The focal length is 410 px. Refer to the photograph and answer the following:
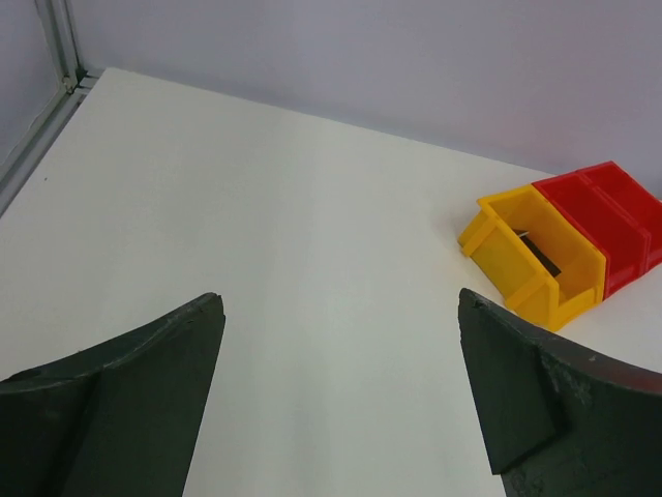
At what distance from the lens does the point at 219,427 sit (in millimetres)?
338

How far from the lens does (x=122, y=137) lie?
1.695ft

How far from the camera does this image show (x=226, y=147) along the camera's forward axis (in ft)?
1.824

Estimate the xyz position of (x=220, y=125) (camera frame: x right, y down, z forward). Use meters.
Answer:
(-0.167, -0.178, 0.582)

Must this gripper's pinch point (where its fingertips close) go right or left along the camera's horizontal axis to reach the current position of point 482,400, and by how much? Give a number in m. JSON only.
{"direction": "right", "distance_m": 0.043}

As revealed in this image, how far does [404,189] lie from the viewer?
0.608m

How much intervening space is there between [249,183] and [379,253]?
0.622 feet

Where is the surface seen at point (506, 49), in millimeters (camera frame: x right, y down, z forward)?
(254, -298, 597)

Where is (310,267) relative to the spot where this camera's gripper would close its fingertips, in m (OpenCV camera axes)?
(-0.030, 0.002, 0.319)

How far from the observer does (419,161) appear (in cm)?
66.7

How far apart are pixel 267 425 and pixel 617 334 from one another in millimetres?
479

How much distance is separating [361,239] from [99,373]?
0.451 metres

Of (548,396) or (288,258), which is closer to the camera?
(548,396)

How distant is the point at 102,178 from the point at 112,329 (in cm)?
19.8

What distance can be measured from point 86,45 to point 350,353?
1.912ft

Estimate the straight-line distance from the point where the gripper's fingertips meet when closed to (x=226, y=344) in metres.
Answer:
0.267

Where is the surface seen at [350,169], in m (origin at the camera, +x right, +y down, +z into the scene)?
(0.021, -0.119, 0.602)

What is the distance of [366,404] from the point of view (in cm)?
38.6

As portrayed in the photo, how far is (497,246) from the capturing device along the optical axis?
508mm

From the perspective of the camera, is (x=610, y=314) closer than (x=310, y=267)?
No

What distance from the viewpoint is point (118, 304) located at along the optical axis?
0.379m

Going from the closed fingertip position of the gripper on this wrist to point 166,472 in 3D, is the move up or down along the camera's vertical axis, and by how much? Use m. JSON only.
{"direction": "down", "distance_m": 0.037}

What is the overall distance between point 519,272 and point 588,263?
110 mm

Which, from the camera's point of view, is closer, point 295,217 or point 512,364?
point 512,364

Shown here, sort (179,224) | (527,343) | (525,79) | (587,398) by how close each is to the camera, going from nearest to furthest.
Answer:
(587,398), (527,343), (179,224), (525,79)

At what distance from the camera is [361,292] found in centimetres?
46.6

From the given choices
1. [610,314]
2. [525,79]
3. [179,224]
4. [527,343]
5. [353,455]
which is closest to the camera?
[527,343]
